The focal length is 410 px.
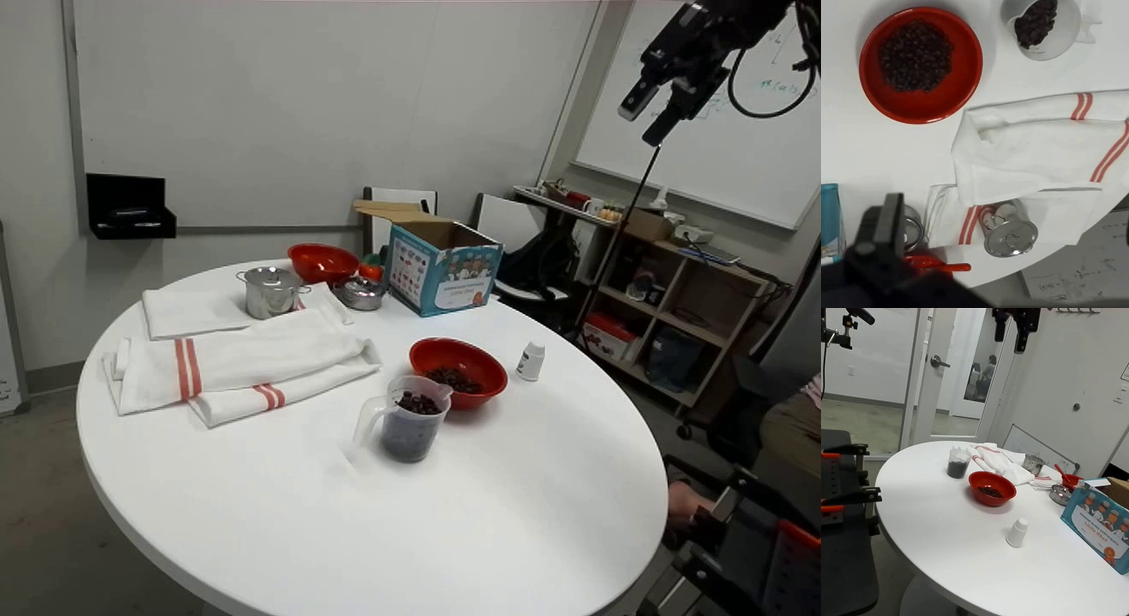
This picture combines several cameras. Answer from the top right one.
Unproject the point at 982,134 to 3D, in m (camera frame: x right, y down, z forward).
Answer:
(0.009, -0.030, 0.637)

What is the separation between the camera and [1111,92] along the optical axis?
2.083ft

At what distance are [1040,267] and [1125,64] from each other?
1.021 meters

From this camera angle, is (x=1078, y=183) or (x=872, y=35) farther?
(x=1078, y=183)

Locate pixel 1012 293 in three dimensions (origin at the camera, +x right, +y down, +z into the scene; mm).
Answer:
(129, 497, 1472)

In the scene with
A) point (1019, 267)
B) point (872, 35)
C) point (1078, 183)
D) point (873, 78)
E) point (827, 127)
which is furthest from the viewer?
point (1019, 267)

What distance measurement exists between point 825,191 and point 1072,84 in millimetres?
424

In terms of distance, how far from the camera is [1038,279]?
145.7 cm

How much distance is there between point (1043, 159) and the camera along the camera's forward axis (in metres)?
0.678

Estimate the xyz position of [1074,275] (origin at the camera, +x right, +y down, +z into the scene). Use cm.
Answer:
(34.1, 42.3, 145.8)

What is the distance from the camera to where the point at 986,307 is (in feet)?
0.287

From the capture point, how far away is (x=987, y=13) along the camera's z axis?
0.547 m

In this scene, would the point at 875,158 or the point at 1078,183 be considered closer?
the point at 875,158

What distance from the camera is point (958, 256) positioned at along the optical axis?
0.838 metres

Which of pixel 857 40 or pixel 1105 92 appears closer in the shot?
pixel 857 40

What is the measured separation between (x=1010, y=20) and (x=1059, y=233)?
46.1 centimetres

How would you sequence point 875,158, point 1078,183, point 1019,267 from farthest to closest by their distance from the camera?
point 1019,267, point 1078,183, point 875,158

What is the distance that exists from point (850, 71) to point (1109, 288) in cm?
118.8

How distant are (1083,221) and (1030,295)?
71.9 cm

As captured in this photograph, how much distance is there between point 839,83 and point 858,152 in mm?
123

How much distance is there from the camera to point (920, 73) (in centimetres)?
56.3

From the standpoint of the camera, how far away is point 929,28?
1.752ft

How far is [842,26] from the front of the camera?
52.1cm
